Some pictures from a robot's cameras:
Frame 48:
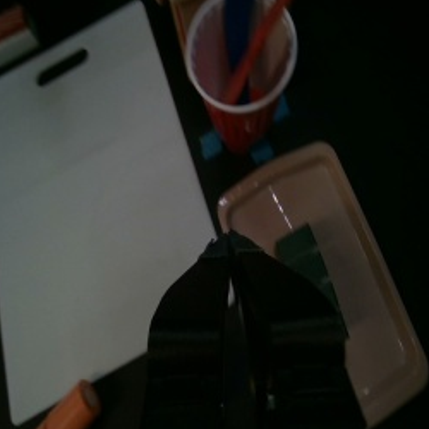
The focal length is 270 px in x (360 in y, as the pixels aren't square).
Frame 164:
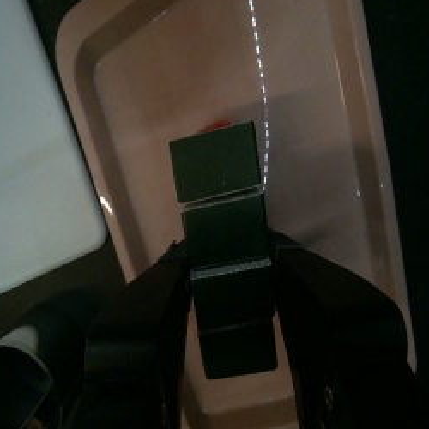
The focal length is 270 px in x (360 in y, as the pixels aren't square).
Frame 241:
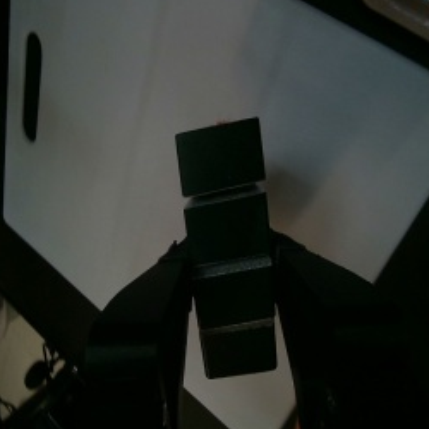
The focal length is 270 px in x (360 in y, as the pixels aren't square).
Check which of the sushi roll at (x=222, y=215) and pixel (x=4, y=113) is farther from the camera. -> pixel (x=4, y=113)
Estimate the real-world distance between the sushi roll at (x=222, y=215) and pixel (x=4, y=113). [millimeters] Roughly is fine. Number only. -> 333
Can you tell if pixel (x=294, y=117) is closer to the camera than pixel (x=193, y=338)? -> Yep
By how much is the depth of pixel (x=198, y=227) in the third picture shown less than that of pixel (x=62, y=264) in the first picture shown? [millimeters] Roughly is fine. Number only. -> 226
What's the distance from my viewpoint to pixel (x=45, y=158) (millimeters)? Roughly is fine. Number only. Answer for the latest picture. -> 301
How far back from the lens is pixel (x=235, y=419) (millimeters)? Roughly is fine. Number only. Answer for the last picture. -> 267
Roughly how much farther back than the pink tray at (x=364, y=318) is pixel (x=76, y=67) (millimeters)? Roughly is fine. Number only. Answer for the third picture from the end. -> 124
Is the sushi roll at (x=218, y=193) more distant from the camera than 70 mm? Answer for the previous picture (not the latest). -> Yep
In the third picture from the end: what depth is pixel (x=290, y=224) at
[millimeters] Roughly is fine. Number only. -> 318
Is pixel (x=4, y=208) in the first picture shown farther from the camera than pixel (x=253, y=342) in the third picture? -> Yep
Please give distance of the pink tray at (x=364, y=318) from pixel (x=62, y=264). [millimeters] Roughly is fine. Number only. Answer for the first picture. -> 359
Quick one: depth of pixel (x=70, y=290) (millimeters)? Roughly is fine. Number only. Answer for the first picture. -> 329
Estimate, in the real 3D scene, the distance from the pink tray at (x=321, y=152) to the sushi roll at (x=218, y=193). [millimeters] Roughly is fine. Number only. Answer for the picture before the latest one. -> 81
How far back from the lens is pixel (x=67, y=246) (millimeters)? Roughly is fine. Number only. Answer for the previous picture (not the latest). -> 168
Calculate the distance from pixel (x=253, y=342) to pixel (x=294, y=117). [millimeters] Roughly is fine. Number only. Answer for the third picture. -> 125
